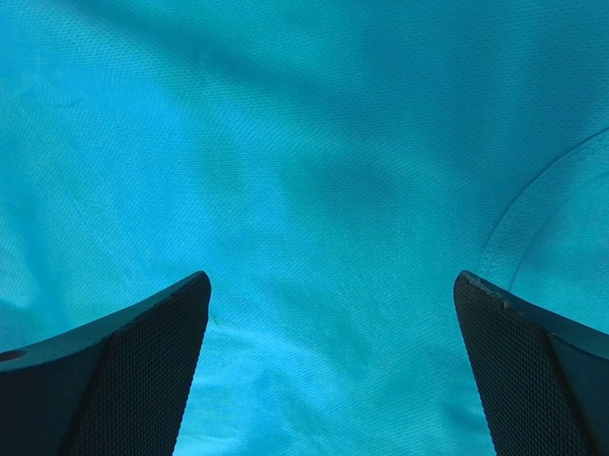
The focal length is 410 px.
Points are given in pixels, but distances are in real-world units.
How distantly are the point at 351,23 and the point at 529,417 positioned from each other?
13.1cm

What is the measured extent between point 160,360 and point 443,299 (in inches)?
4.79

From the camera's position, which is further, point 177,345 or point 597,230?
point 597,230

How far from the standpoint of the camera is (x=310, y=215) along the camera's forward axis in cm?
18.3

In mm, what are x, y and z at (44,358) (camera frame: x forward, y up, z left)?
(77, -24, 47)

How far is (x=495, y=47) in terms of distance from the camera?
0.129 meters

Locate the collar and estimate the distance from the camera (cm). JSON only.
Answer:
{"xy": [593, 171], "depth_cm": 13.5}

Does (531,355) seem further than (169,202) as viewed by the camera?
No

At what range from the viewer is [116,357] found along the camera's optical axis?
89 mm

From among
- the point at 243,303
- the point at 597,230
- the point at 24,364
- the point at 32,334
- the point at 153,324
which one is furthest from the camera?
the point at 32,334

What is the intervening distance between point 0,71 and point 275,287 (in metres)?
0.168

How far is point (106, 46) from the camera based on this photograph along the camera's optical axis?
0.180 meters

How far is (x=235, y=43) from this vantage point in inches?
6.29

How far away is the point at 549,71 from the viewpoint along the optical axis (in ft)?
0.415

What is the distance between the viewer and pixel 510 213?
15.1 centimetres

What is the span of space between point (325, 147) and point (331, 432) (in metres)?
0.178

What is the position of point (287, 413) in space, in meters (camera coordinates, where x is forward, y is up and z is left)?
(0.253, -0.114, 0.010)

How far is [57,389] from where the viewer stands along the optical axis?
0.071 m
